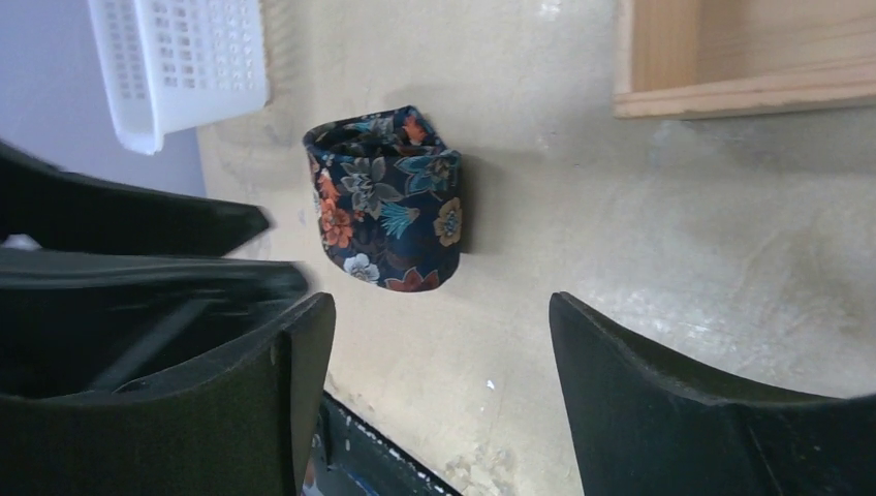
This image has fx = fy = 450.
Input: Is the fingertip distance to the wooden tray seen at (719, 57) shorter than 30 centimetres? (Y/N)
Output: Y
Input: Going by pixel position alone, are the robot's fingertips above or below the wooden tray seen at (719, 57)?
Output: Below
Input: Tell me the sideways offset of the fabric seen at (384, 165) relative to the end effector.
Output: Left by 1.1 inches
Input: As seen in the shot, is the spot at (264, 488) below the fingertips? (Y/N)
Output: Y
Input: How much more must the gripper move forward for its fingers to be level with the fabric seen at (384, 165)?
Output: Approximately 3.2 inches
